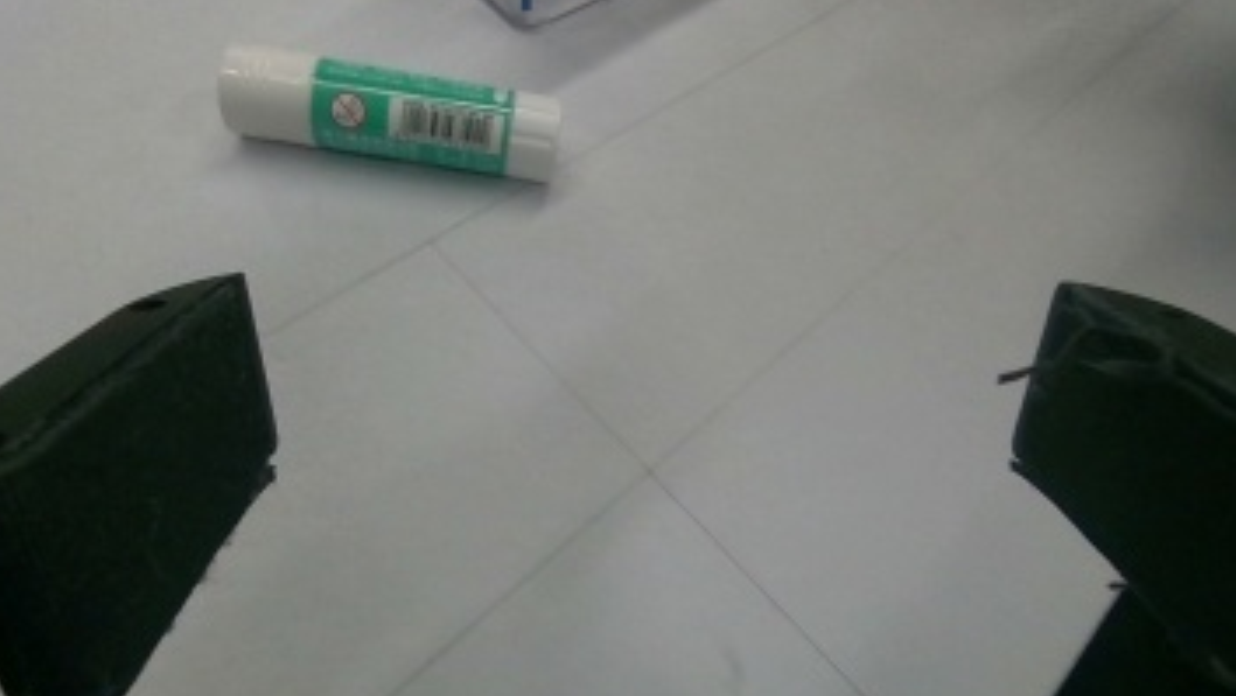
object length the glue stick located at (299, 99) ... 96 millimeters.
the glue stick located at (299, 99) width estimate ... 23 millimeters.
